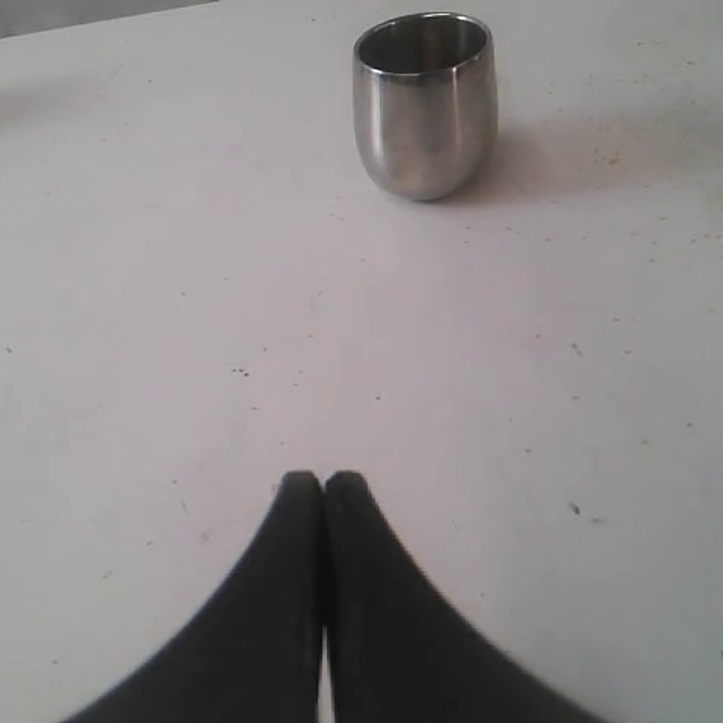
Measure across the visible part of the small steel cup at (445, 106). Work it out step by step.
Physical size ≈ 8.4 cm
Edges: (353, 106), (497, 106)
Size in the image = 497 - 353 = 144 px
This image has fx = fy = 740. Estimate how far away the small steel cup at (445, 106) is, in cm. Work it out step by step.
Distance from the camera = focal length * physical size / size in the image = 740 * 8.4 / 144 = 43.2 cm
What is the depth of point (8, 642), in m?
0.272
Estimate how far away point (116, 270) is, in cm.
45.0
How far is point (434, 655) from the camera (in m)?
0.070
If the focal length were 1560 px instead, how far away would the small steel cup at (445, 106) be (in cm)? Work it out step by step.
Distance from the camera = focal length * physical size / size in the image = 1560 * 8.4 / 144 = 91.0 cm
